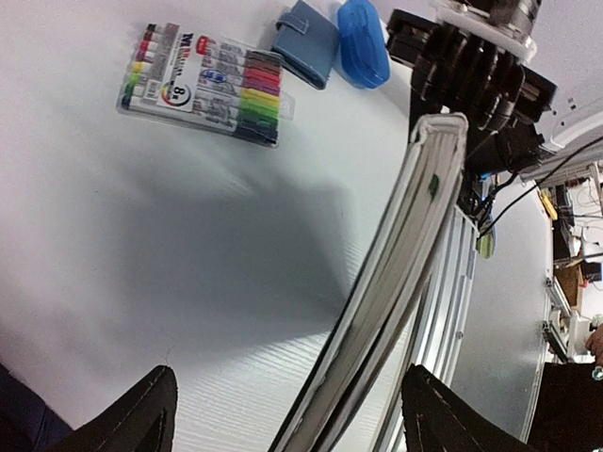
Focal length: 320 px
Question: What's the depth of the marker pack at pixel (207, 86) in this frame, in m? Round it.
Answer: The camera is 0.25 metres from the marker pack at pixel (207, 86).

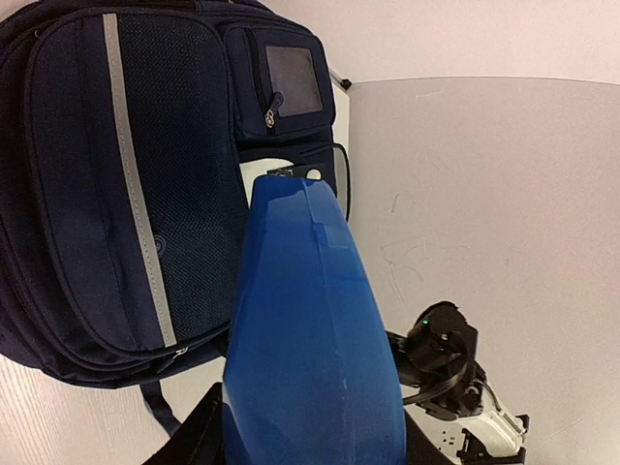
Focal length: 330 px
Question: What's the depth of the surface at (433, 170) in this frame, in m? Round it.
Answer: The camera is 0.70 metres from the surface at (433, 170).

